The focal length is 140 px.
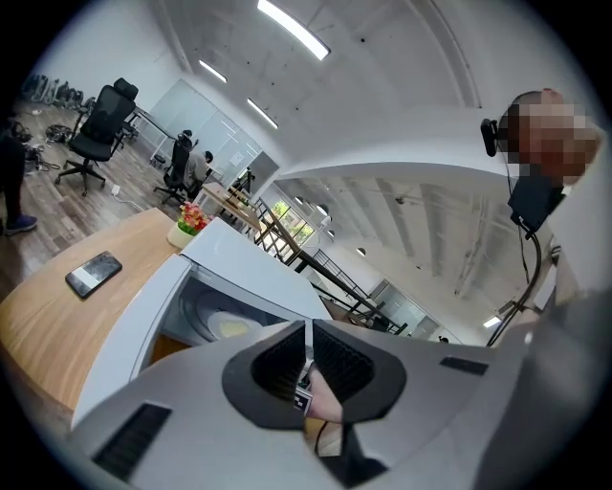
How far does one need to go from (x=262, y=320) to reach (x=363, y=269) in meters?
6.230

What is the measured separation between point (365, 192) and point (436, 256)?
2.942m

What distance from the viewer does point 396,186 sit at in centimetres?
303.5

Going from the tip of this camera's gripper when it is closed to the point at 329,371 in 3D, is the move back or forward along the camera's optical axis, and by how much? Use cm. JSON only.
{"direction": "back", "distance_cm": 2.7}

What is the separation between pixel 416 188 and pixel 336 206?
3.829 meters

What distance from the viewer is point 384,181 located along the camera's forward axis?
323.0 cm

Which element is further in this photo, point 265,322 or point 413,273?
point 413,273

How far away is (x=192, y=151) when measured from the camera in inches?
64.37

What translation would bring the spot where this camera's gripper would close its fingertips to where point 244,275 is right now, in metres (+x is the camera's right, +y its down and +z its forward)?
(-0.136, 0.001, 0.164)

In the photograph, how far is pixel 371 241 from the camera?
6.040 m

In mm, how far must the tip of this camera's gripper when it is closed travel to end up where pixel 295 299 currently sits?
275

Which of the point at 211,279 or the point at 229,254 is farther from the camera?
the point at 229,254

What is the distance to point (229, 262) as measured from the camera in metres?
0.265

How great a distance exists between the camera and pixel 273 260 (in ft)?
1.595

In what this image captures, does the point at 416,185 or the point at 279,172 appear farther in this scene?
the point at 279,172

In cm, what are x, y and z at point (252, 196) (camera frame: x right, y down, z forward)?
(-204.5, -190.1, 500.9)

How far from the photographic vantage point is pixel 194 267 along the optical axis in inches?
7.49

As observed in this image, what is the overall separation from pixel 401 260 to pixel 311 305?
630.7 centimetres

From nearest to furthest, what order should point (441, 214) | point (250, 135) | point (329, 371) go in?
point (329, 371)
point (441, 214)
point (250, 135)

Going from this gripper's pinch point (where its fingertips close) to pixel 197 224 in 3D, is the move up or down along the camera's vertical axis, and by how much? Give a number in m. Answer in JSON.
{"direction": "up", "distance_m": 0.144}

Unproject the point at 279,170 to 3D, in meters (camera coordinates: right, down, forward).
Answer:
(-1.036, -2.814, 4.863)

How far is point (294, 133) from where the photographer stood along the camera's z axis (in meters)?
4.135

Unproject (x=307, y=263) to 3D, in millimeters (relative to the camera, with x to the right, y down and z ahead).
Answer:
(-7, 161, 1464)

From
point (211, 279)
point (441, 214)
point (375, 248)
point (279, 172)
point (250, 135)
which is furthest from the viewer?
point (375, 248)

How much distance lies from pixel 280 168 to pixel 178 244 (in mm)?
5218

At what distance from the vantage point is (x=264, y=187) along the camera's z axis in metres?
4.994

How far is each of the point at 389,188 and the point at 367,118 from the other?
5.949 ft
